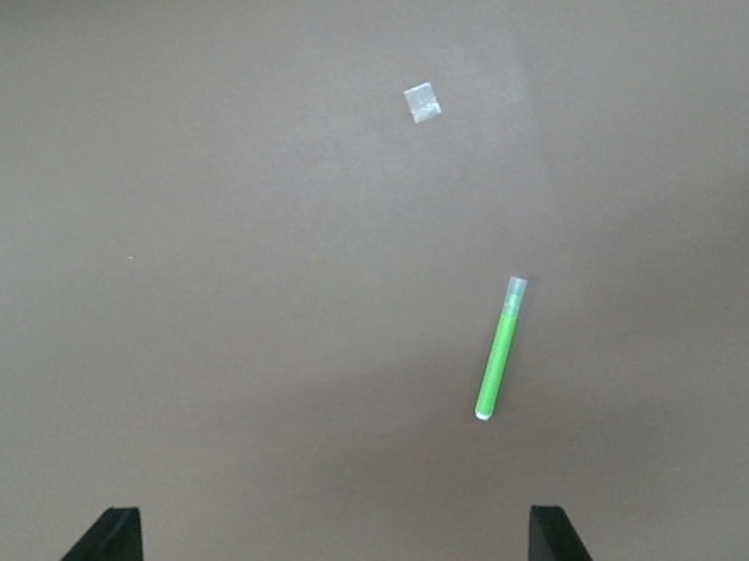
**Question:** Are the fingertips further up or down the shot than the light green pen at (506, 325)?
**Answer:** Down.

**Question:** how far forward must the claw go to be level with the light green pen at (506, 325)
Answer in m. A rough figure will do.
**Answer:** Approx. 0.42 m.

